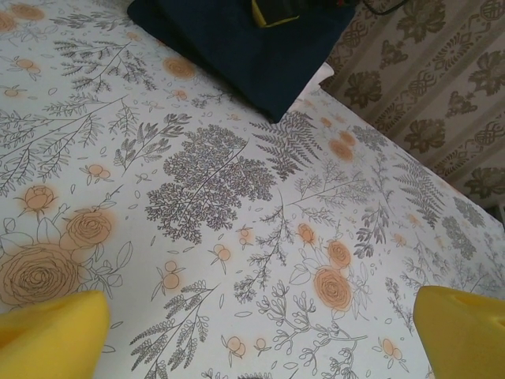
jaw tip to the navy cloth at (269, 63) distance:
0.339 m
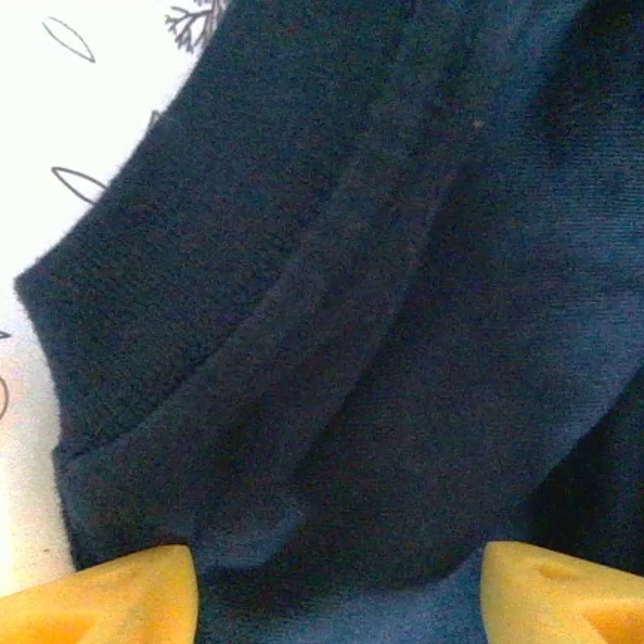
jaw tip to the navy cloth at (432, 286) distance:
0.048 m
